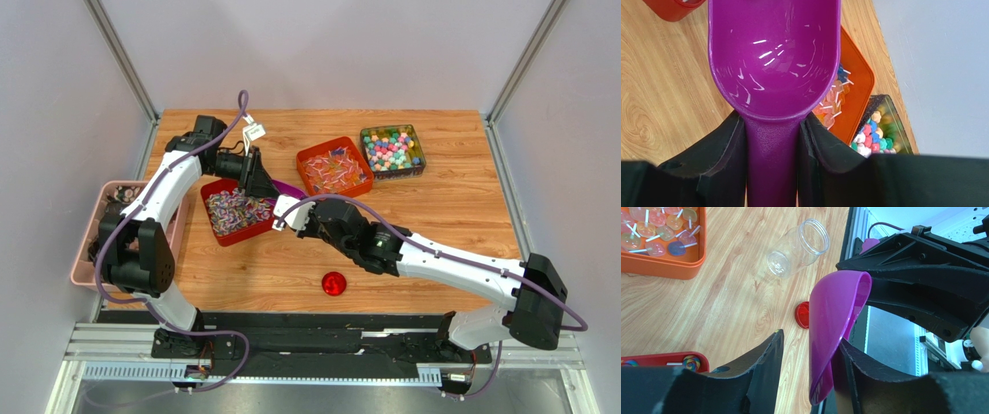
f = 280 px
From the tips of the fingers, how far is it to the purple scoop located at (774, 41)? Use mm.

Roughly 41 millimetres.

